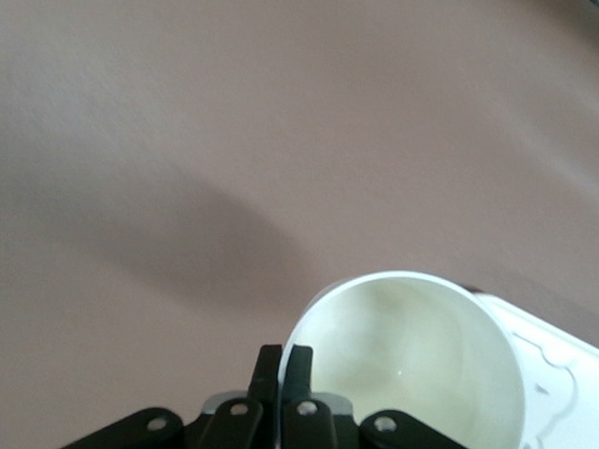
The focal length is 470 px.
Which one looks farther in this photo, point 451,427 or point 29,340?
point 29,340

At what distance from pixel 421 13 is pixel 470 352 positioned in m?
0.245

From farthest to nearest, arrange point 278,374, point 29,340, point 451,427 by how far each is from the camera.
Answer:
point 29,340
point 451,427
point 278,374

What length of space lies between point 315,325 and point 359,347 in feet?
0.072

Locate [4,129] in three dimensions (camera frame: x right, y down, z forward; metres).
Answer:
(-0.190, -0.061, 0.306)

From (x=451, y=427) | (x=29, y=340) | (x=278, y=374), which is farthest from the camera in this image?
(x=29, y=340)

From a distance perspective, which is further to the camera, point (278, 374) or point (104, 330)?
point (104, 330)

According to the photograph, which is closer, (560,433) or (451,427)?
(451,427)

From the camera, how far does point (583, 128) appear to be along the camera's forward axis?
32.7 centimetres

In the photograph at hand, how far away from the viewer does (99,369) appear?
31.2cm

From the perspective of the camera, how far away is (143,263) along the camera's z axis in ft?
1.025

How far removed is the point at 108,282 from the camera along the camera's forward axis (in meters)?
0.311

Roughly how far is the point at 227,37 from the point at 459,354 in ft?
0.810

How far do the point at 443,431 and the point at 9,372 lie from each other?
0.902 ft

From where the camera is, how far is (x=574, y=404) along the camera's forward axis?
327 mm

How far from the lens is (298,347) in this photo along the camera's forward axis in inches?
6.38

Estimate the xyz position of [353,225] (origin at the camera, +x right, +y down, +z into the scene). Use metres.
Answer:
(0.037, 0.001, 0.320)

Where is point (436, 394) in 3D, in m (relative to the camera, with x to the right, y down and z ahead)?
(0.054, 0.067, 0.185)

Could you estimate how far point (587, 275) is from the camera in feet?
1.078

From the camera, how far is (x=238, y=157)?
31.5cm

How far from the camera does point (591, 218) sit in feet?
1.077

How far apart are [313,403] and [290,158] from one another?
0.215m

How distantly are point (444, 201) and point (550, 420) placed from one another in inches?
6.73
